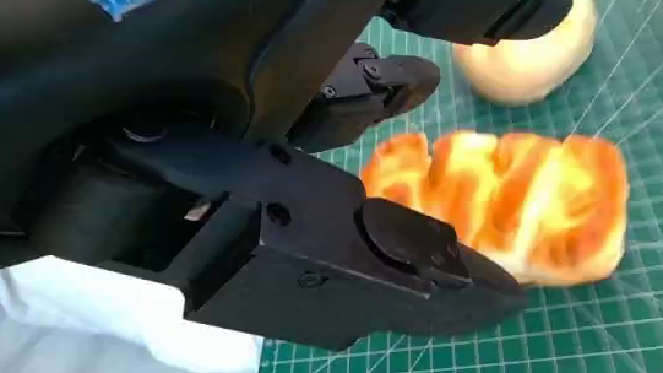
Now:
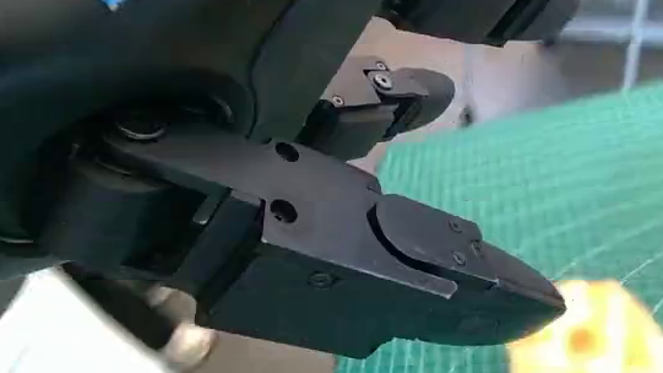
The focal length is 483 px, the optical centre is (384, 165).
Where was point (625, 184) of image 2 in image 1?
out of view
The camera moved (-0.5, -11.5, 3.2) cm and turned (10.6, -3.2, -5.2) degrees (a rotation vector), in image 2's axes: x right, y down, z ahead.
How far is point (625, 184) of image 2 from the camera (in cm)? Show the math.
Match in image 1: out of view, so can't triangulate
Depth by eye ≈ 33.4 cm
